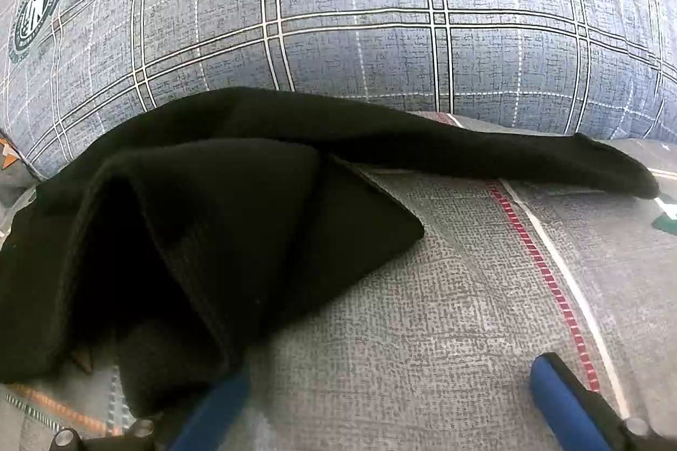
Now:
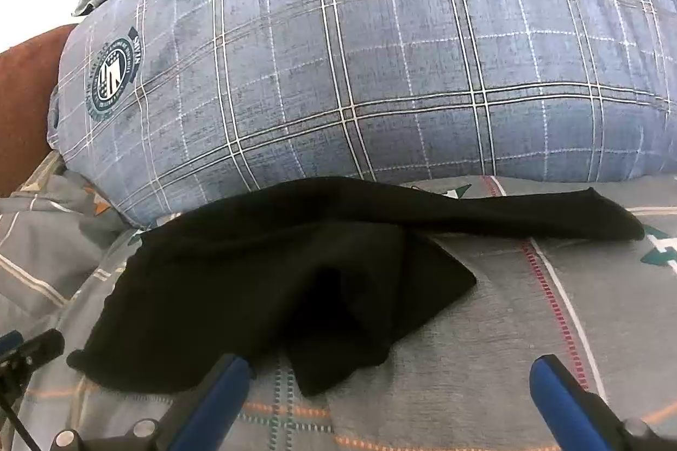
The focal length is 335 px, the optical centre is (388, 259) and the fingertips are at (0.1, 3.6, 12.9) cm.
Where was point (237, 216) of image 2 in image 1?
[115, 147]
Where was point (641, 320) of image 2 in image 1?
[669, 305]
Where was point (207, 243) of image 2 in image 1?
[78, 186]
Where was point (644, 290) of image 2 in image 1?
[664, 265]
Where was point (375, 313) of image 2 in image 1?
[222, 280]
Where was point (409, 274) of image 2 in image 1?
[314, 218]
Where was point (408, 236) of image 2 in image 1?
[323, 161]
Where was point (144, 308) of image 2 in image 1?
[6, 273]
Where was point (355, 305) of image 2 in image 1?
[173, 257]
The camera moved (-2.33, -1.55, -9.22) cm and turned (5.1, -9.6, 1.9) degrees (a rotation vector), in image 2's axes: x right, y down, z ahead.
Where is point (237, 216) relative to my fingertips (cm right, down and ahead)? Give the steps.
In image 1: (115, 147)
Lens distortion: too large to triangulate
Estimated depth ~ 30.3 cm
Right of the camera ~ -14.8 cm
Down from the camera ~ -4.2 cm
From the fingertips = (right, down, depth) - fingertips = (-14.8, -4.2, 30.3) - (0.1, 3.6, 12.9) = (-14.9, -7.8, 17.4) cm
Would the fingertips close on that exact spot? no
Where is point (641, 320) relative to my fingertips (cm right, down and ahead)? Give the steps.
In image 1: (669, 305)
Lens distortion: noticeable, but triangulation still works here
With the camera's turn undone = (669, 305) rotated by (-5.1, 9.6, -1.9) degrees = (790, 335)
Shift in x = 790 - 641 = 149 px
Pixels from centre = 790 - 388 = 402 px
Depth = (focal length * move right - pixels from centre * move ahead) / shift = (335 * (-2.33) - 402 * (-9.22)) / 149 = (-780.55 - (-3706.44)) / 149 = 2925.89 / 149 = 19.6 cm
Right of the camera ~ 19.0 cm
Down from the camera ~ 4.6 cm
From the fingertips = (right, down, depth) - fingertips = (19.0, 4.6, 19.6) - (0.1, 3.6, 12.9) = (18.9, 1.0, 6.7) cm
Would the fingertips close on that exact spot? no
